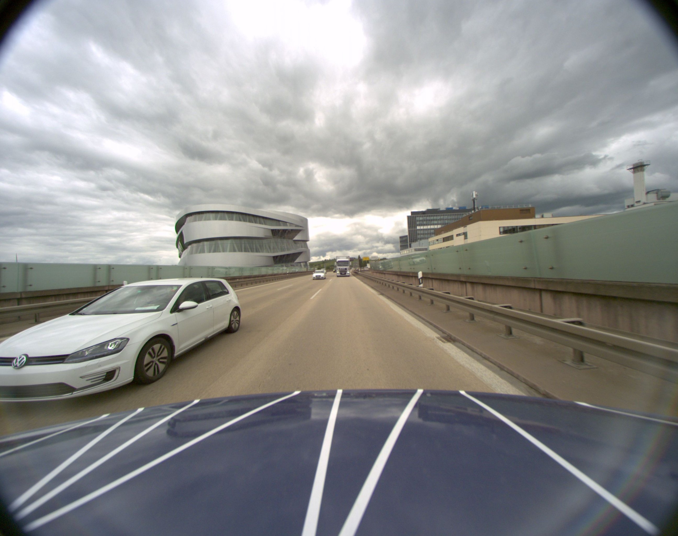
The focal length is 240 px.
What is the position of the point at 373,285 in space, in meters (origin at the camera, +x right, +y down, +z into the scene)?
(2.80, 1.27, 20.22)

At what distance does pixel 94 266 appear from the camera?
10.6 m

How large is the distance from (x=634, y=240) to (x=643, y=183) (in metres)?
116

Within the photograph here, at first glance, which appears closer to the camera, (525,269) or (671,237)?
(671,237)

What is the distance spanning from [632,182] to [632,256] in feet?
381

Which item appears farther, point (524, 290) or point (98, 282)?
point (98, 282)

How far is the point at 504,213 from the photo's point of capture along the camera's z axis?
68697 mm

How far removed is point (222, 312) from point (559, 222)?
90.4 metres

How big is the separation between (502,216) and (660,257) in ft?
261

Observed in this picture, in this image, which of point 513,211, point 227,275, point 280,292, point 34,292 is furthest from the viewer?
point 513,211

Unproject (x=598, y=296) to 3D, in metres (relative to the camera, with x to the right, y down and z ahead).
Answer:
(4.01, 0.40, 3.69)

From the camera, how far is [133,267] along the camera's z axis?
12710 millimetres

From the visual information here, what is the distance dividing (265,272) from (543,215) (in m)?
82.7

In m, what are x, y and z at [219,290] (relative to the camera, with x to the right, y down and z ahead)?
(-2.91, 0.48, 5.74)

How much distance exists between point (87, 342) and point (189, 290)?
175cm

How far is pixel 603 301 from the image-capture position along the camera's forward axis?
3.60 metres

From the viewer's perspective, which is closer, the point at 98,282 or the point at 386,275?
the point at 98,282

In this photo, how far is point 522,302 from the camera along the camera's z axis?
18.0 feet

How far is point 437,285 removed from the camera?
10.4m

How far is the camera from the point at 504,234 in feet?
219

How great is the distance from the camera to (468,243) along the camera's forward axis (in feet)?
241

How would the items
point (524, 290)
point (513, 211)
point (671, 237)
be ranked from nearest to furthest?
point (671, 237) → point (524, 290) → point (513, 211)

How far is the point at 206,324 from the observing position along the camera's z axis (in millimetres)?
4712
